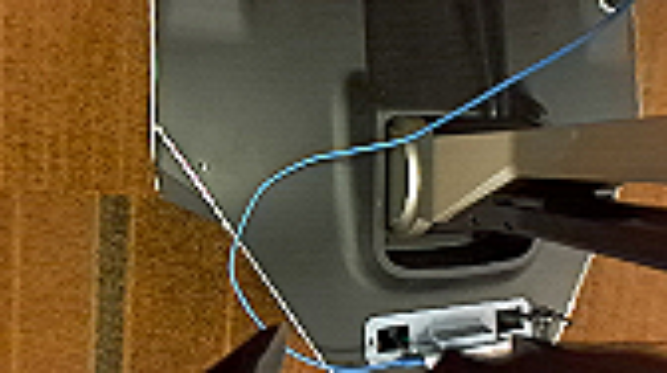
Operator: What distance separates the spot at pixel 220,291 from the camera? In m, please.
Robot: Roughly 0.683 m.
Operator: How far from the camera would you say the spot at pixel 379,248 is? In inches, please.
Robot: Roughly 15.0 in.
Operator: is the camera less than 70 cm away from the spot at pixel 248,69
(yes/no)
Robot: Yes.
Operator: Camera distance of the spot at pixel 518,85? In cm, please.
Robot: Roughly 47.2 cm.
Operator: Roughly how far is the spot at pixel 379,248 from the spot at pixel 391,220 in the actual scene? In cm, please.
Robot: Roughly 3.4 cm.
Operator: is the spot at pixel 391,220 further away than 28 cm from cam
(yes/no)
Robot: Yes.
